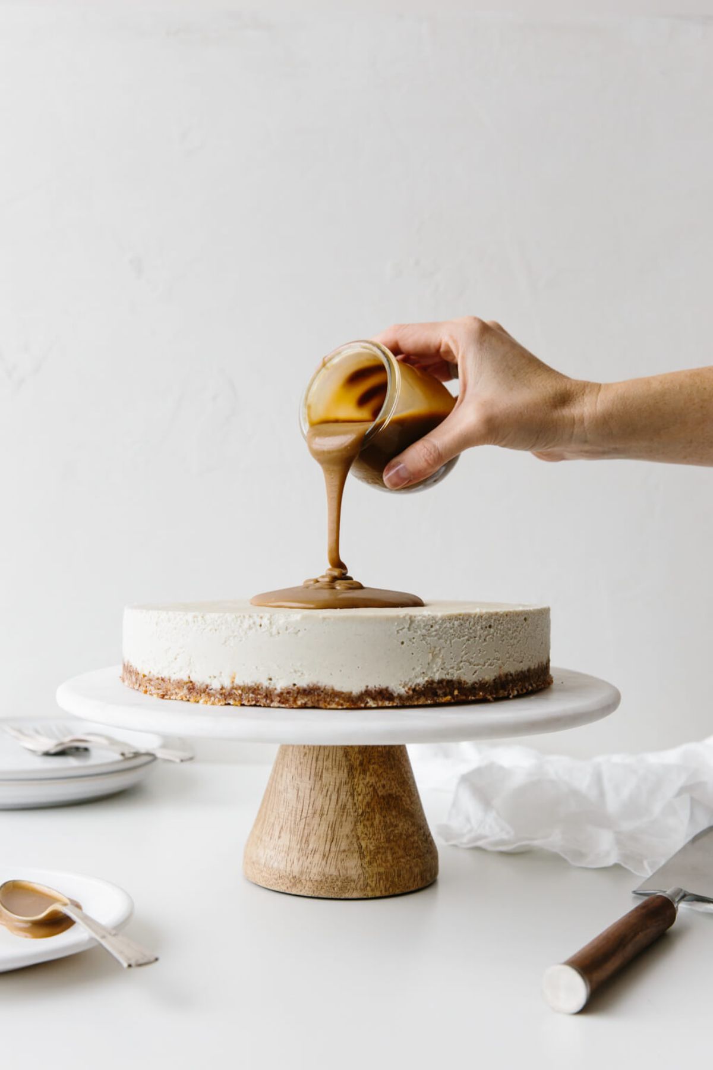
(1) From end to end, how long is the nut crust layer near (342,696) in inches?
Solution: about 8.1 inches
(2) From end to end, how long is the cheesecake near (337,652) in inches?
Solution: about 8.1 inches
(3) Camera distance of the glass jar near (377,406) in inches?
Solution: about 31.6 inches
(4) Edge to edge, how wide is the glass jar near (377,406) in inches?
Solution: about 2.6 inches
(5) Distance between the cheesecake near (337,652) and the nut crust layer near (342,696) please
In inches, please.
Solution: about 0.9 inches
